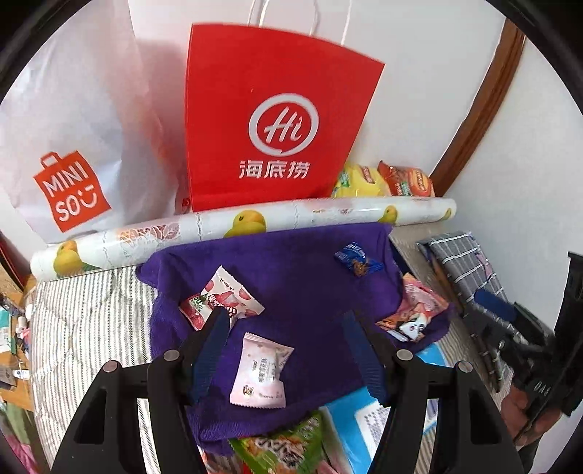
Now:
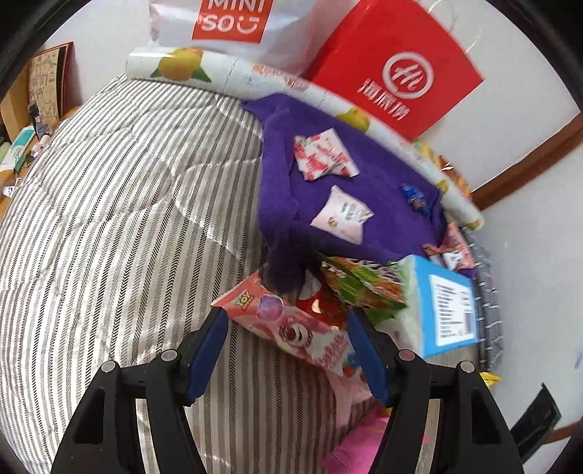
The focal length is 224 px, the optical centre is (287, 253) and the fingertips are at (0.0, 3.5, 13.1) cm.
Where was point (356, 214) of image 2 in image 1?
[268, 371]
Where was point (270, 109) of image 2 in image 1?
[156, 276]
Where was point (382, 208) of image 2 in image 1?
[313, 313]
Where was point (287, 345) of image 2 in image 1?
out of view
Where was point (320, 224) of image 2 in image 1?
[237, 398]
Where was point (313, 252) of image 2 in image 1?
[229, 441]
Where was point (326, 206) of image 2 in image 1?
[239, 372]
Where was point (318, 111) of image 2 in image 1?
[203, 244]
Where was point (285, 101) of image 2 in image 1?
[164, 260]
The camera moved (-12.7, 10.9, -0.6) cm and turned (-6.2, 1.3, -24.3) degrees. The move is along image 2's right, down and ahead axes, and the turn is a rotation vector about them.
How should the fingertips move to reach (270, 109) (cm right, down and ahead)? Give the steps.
In image 1: (156, 276)
Lens distortion: too large to triangulate
Depth by eye ≈ 22.5 cm
Right of the camera ≈ -1.9 cm
Down from the camera ≈ -16.9 cm
From the fingertips = (right, down, depth) - fingertips = (-1.9, -16.9, 22.5) - (0.0, 3.5, 13.1) = (-1.9, -20.4, 9.4) cm
Between the fingers? no
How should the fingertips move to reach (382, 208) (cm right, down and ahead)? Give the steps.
In image 1: (313, 313)
Lens distortion: too large to triangulate
Depth by eye ≈ 27.4 cm
Right of the camera ≈ 12.7 cm
Down from the camera ≈ -6.0 cm
From the fingertips = (right, down, depth) - fingertips = (12.7, -6.0, 27.4) - (0.0, 3.5, 13.1) = (12.7, -9.5, 14.3) cm
Between the fingers? no
